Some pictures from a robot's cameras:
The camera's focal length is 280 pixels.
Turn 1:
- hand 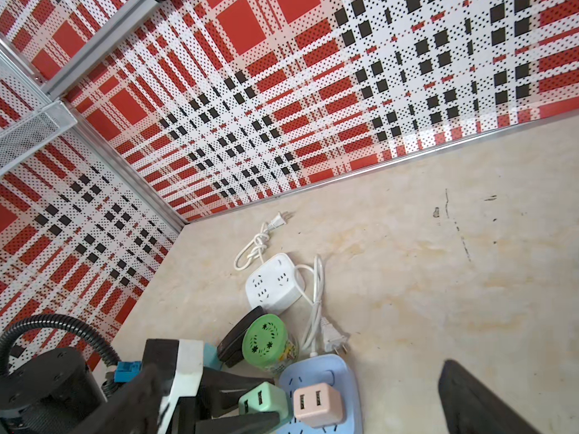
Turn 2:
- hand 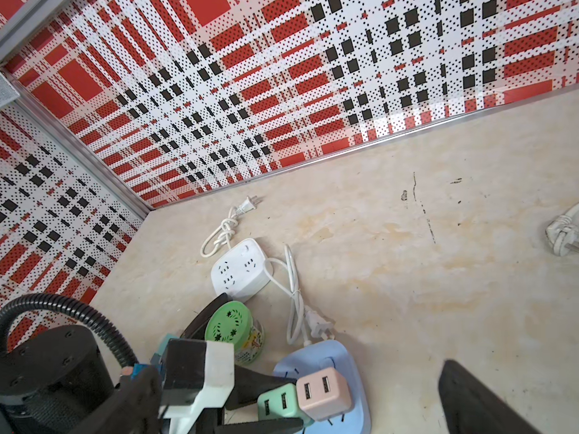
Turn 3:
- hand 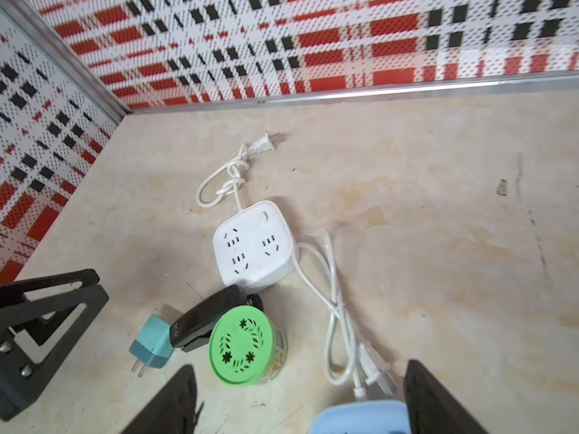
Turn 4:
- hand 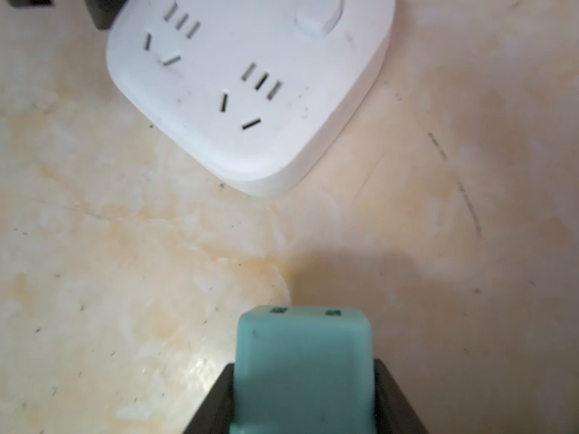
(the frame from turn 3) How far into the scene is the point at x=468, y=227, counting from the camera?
30.3 centimetres
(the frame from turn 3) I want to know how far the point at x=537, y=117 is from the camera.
34.0 centimetres
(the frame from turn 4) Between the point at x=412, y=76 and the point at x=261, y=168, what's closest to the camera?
the point at x=261, y=168
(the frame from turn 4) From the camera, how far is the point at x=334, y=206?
12.5 centimetres
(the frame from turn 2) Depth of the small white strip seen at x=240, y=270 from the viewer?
46.3 centimetres
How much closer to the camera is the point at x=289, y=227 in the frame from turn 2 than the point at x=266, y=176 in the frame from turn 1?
24.8 centimetres
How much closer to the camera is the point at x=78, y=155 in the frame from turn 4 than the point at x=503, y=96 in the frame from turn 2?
35.5 centimetres
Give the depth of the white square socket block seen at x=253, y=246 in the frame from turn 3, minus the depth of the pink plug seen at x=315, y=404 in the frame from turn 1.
7.0 centimetres
